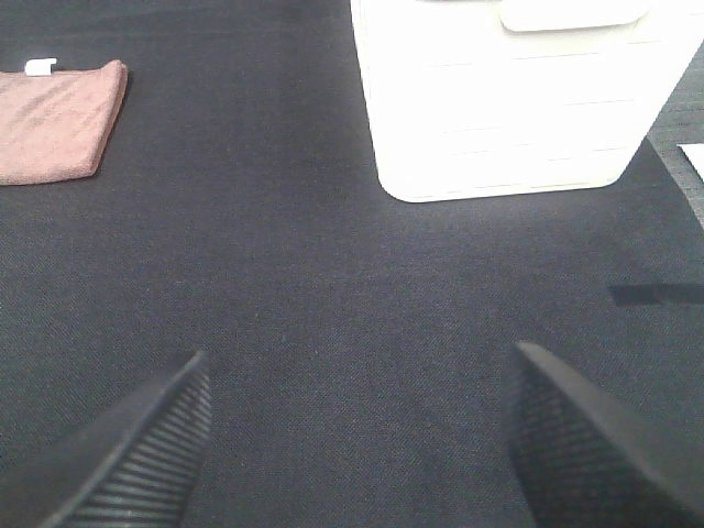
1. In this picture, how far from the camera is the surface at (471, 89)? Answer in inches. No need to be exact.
15
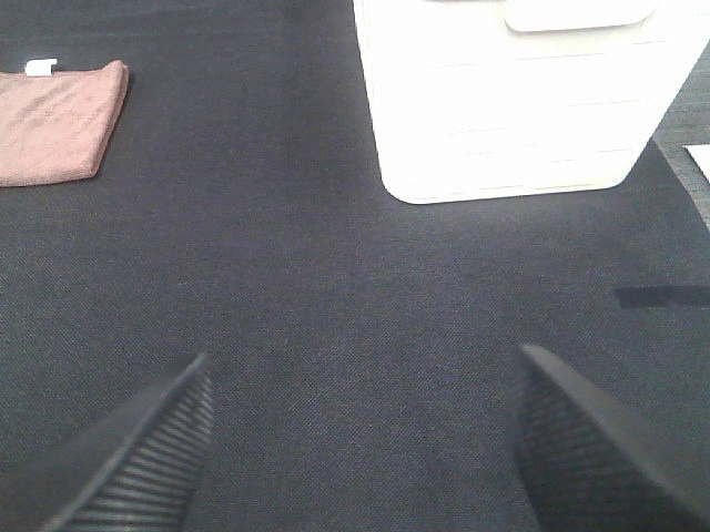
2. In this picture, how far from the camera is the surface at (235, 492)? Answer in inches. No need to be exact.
13
